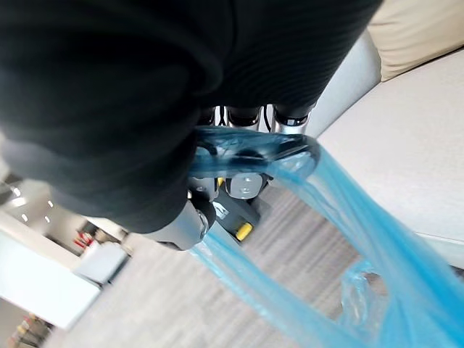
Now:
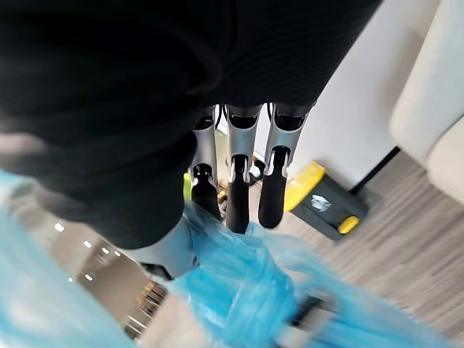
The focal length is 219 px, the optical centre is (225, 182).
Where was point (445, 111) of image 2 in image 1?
[315, 125]
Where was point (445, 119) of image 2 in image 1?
[314, 131]
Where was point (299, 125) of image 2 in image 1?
on the gripper
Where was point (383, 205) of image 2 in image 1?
[271, 213]
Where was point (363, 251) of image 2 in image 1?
[254, 256]
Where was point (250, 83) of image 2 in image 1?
on the gripper
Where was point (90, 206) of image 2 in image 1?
on the gripper
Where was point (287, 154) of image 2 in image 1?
moved
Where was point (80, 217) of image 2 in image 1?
on the gripper
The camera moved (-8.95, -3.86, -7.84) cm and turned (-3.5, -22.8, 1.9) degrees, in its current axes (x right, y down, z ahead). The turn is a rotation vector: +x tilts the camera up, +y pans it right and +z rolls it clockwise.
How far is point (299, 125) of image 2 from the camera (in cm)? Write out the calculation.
Match in image 1: it moves with the camera, so can't triangulate
Estimated depth ≈ 11.7 cm
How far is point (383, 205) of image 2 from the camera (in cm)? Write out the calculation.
Match in image 1: (271, 213)
Lens distortion: small
Corrected for the turn = (271, 213) rotated by (3.5, 22.8, -1.9) degrees = (377, 200)
Disparity in x = 377 - 383 = -6 px, too small to triangulate
Estimated depth ≈ 117.0 cm
